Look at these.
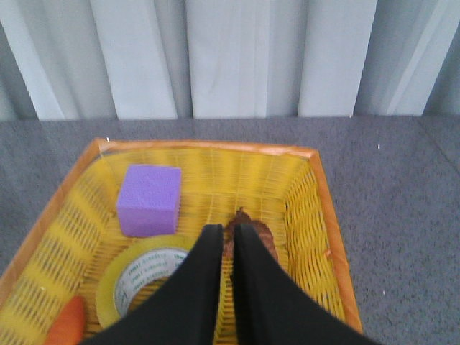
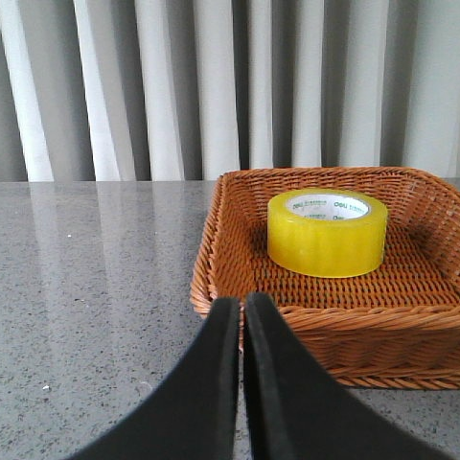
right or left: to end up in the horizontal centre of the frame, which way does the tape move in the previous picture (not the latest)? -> right
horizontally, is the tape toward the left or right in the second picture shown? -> right
